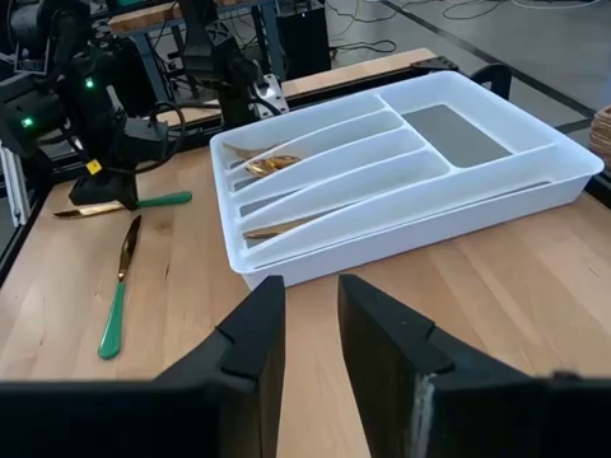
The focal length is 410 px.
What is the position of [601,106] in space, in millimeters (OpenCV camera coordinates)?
(1474, -615, 2190)

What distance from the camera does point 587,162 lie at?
1.442 ft

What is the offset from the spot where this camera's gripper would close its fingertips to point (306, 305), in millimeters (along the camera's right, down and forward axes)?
(-2, 58, 305)

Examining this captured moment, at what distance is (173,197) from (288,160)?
0.17 meters

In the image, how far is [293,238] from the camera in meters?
0.44

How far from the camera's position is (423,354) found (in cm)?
6.7

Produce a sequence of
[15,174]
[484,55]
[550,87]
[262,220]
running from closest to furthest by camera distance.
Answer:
[262,220] → [15,174] → [550,87] → [484,55]

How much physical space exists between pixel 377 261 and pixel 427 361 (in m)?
0.38

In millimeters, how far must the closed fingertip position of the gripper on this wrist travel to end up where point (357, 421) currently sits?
254

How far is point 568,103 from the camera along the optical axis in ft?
7.39

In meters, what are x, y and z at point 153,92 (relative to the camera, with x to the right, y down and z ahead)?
(-0.753, -0.676, 1.994)

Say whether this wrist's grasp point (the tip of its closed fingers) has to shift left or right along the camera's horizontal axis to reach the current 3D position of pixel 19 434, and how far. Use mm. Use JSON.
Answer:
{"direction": "left", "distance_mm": 26}

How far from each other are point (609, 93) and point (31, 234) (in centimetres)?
268.1

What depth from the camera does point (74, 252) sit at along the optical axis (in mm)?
534

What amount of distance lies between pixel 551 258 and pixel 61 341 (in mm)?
503

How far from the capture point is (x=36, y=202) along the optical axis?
0.64 m

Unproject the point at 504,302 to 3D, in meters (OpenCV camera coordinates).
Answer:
(0.177, 0.065, 0.386)

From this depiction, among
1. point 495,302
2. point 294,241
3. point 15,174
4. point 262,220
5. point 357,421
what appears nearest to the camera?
point 357,421

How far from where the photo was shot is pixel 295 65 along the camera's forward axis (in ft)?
8.09

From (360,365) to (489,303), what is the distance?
1.110 ft

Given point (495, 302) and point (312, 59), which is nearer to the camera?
point (495, 302)

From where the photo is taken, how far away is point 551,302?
1.245ft

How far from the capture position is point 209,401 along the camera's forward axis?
3.4 centimetres

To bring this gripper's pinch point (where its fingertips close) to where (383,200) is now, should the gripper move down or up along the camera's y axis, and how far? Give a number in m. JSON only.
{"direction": "up", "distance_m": 0.048}

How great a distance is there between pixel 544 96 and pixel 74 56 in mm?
2534

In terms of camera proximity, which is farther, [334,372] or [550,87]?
[550,87]

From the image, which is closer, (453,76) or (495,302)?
(495,302)
